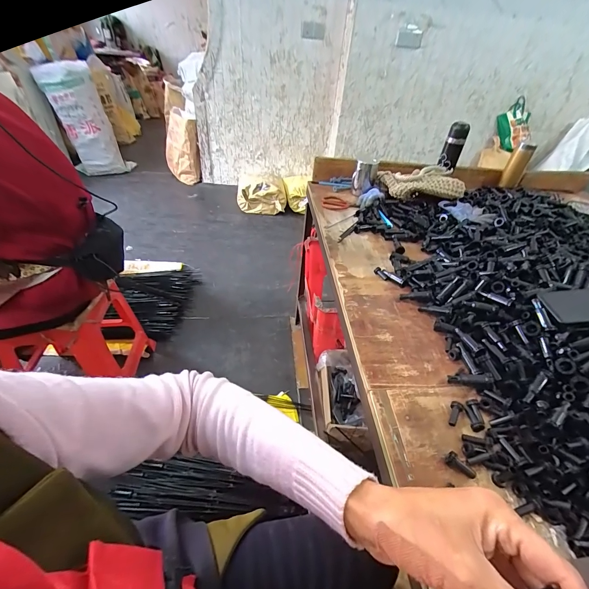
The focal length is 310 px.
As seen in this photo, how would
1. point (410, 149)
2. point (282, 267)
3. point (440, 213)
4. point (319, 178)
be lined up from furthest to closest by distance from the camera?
1. point (410, 149)
2. point (282, 267)
3. point (319, 178)
4. point (440, 213)

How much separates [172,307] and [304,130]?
72.42 inches

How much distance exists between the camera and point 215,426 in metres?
0.325

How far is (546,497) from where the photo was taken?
38.3 cm

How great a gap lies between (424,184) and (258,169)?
1.989m

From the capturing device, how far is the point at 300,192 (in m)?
2.315

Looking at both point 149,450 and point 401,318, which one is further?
point 401,318

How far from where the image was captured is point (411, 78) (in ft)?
6.944

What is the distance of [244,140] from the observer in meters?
2.503

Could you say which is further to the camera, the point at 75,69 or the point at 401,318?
the point at 75,69

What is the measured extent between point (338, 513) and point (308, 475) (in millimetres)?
35

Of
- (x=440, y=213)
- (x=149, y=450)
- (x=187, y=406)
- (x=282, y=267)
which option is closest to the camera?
(x=149, y=450)

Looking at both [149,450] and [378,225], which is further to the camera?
[378,225]

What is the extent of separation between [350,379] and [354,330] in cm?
60.7

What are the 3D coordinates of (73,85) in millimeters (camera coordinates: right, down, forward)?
(-1458, -1383, 2045)

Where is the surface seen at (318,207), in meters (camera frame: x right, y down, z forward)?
(0.078, -0.284, 1.009)

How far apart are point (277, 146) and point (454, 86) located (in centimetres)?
133.7

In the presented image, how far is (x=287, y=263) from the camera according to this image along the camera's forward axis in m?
1.855

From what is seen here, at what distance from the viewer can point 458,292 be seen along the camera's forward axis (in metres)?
0.637

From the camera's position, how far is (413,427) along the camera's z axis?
46.3 cm

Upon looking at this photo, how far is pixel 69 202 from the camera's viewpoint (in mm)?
764

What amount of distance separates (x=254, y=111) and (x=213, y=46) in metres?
0.491

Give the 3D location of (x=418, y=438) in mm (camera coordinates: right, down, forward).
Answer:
(181, 209, 451)
